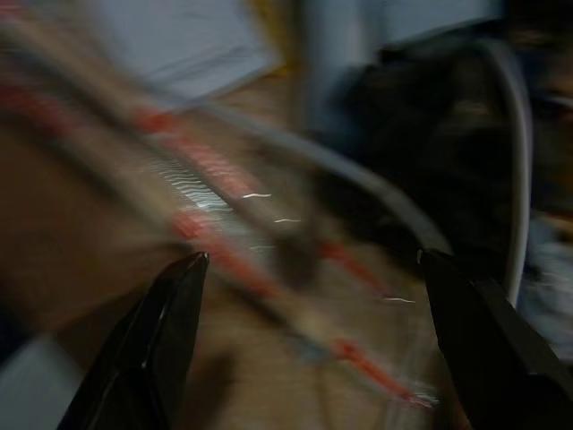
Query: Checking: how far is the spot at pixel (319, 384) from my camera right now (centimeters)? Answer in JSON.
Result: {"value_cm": 15.6}
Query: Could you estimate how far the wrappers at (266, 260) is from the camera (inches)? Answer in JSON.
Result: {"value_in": 5.7}
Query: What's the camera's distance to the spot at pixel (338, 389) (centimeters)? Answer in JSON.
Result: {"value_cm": 16.1}
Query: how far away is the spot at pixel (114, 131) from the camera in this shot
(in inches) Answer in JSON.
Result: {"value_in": 4.6}
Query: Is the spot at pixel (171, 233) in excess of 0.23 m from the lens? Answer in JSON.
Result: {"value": false}
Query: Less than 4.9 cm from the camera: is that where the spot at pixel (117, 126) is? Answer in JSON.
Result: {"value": false}
